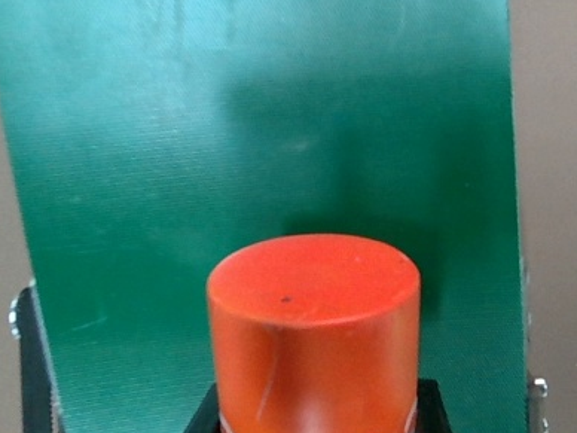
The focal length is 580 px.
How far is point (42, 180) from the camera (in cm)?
16.5
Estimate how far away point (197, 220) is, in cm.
16.9
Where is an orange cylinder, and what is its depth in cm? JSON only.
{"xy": [316, 313], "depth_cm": 10.7}
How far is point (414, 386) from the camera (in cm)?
12.7
